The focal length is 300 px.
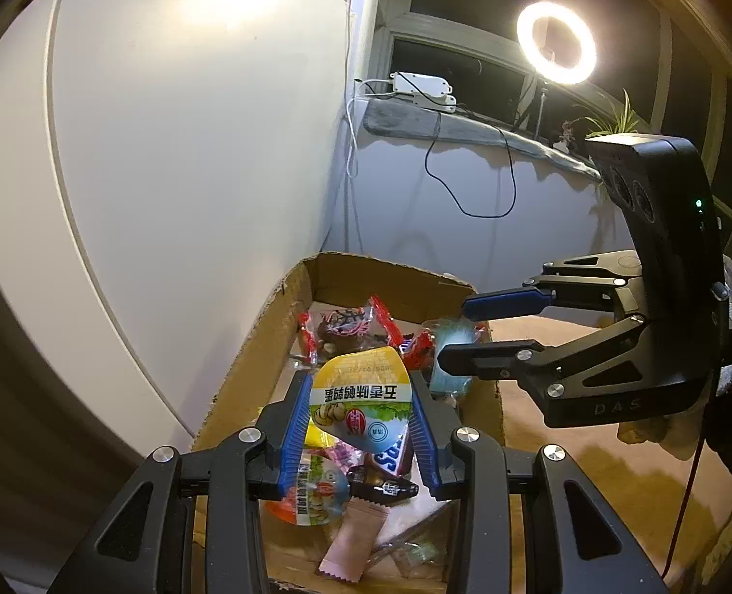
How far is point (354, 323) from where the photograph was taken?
0.241 meters

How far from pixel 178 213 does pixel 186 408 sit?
13.4 centimetres

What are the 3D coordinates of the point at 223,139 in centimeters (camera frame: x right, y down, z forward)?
(-9.6, -10.8, 16.3)

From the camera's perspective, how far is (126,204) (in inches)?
3.71

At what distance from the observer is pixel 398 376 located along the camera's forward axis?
4.06 inches

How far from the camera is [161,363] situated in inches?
5.54

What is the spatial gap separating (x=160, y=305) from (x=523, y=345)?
0.618 feet

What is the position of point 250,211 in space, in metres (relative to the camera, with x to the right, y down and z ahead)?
(-0.103, -0.077, 0.243)

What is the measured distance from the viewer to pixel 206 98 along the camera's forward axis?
0.127 m

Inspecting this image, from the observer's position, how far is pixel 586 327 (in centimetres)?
35.0

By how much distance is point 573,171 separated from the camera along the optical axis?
1.804ft

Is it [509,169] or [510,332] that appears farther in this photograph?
[509,169]

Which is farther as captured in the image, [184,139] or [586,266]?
[586,266]

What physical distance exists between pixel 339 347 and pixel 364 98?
555mm

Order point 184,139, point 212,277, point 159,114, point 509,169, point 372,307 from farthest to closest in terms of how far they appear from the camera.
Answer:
point 509,169 → point 372,307 → point 212,277 → point 184,139 → point 159,114

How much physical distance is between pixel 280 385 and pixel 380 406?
155 mm

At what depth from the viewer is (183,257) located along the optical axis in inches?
6.02

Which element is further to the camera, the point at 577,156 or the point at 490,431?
the point at 577,156

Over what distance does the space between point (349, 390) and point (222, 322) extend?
0.168 m

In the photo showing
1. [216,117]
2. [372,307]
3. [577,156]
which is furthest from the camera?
[577,156]

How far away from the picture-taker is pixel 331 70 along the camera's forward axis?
1.234 feet

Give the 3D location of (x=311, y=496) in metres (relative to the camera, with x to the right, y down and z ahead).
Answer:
(-0.027, 0.100, 0.122)

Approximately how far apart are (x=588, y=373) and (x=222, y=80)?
0.249m
